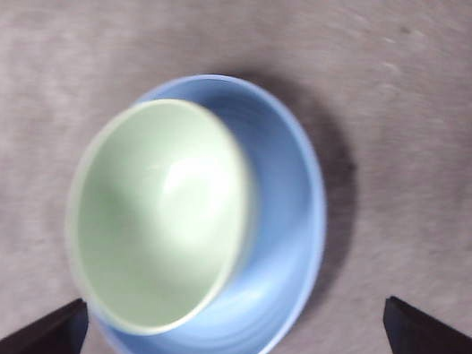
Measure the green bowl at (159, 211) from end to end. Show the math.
True size ≈ 13.7 cm
Endpoints: (159, 99), (159, 332)
Size in the image = 332 - 99 = 233 px
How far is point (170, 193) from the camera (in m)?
0.298
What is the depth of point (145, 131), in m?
0.269
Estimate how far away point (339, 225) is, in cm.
24.1
